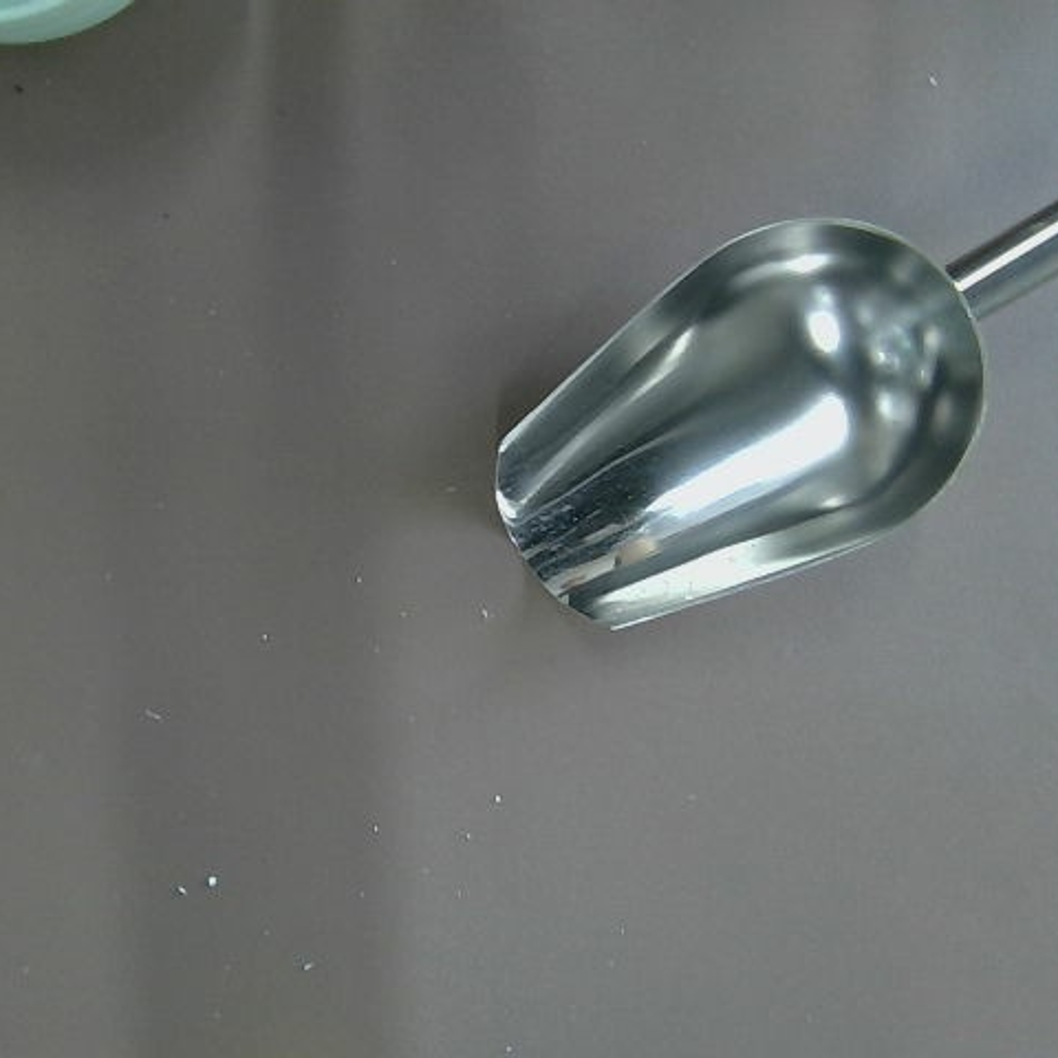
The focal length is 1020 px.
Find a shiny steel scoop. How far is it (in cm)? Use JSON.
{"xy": [737, 419], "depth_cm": 30.7}
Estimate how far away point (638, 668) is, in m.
0.343
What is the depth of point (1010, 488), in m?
0.335
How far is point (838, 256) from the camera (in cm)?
29.7
